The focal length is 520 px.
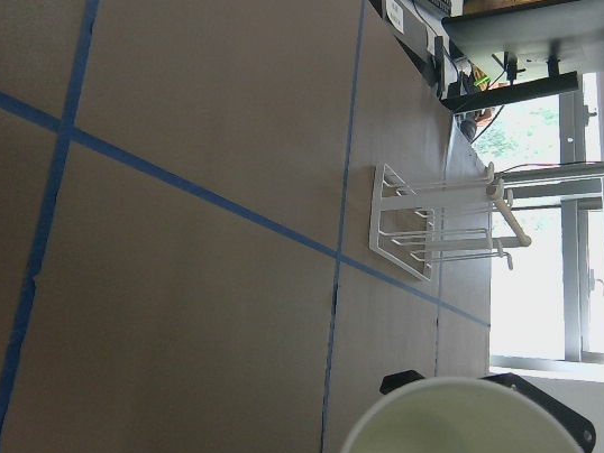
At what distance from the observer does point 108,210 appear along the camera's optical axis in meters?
0.384

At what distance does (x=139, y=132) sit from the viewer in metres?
0.412

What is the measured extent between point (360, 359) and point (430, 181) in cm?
41.9

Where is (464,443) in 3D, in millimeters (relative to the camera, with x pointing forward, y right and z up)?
(260, 81, -109)

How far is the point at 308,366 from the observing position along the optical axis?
23.68 inches

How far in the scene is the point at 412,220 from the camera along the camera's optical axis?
0.902 metres

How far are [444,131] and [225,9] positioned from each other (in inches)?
26.52

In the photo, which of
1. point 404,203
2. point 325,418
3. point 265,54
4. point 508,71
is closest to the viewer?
point 265,54

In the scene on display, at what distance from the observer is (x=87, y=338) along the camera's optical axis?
362 millimetres

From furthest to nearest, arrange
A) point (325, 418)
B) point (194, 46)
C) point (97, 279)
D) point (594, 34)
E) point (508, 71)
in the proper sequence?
point (508, 71), point (594, 34), point (325, 418), point (194, 46), point (97, 279)

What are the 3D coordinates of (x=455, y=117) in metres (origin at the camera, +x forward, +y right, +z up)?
(1.188, 0.346, 0.247)

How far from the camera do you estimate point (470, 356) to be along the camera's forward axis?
116.1 centimetres

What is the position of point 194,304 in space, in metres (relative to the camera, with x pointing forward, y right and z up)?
(0.453, -0.093, -0.068)

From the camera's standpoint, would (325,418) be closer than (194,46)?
No

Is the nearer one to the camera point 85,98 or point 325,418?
point 85,98

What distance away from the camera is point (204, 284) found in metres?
0.465

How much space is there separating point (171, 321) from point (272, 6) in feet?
1.185

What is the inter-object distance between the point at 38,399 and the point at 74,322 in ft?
0.175

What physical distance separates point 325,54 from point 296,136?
0.138 m

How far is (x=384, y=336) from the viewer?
2.564 feet

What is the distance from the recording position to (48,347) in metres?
0.339

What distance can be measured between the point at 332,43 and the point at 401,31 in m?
0.366

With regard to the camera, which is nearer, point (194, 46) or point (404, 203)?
point (194, 46)
